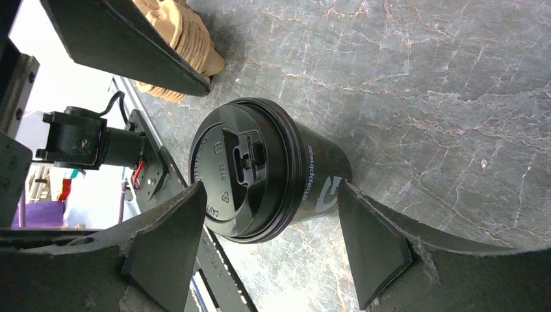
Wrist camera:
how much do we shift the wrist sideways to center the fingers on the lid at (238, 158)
That's 1.9 cm to the left.

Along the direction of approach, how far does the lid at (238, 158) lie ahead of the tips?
About 2.0 cm.

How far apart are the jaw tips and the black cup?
I'd put it at 1.4 cm.

